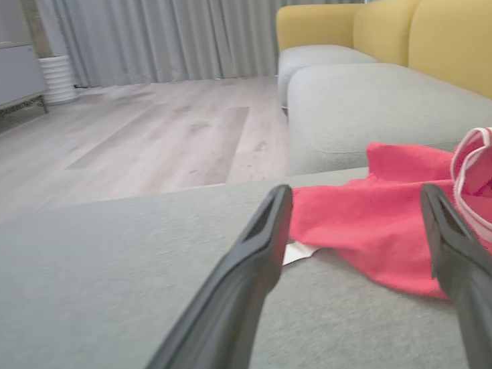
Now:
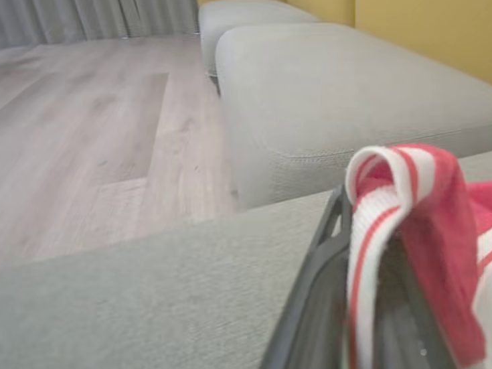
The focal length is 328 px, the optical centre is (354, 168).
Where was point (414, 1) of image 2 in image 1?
[455, 42]
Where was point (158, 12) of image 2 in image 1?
[246, 58]
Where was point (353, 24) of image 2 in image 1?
[406, 64]
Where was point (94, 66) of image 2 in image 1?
[193, 100]
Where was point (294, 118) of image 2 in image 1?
[335, 127]
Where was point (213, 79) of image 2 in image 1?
[285, 110]
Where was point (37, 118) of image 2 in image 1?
[148, 137]
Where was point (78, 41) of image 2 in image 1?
[182, 81]
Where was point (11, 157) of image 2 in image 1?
[127, 163]
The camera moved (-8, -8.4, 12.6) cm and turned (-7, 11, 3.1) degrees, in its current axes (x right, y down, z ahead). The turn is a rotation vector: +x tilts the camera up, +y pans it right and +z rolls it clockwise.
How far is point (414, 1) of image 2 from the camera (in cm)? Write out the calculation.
In image 1: (455, 42)
Lens distortion: small
Without the rotation = (455, 42) rotated by (7, -11, -3.1) degrees = (385, -4)
Disparity in x = 385 - 414 = -29 px
Pixels from centre = 385 - 354 = 31 px
Depth = (focal length * move right - pixels from centre * move ahead) / disparity = (328 * (-8) - 31 * 12.6) / (-29) = (-2624 - 390.6) / (-29) = -3014.6 / (-29) = 104.0 cm
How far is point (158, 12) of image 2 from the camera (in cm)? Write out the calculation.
In image 1: (246, 58)
Lens distortion: too large to triangulate
Depth ~ 280.7 cm
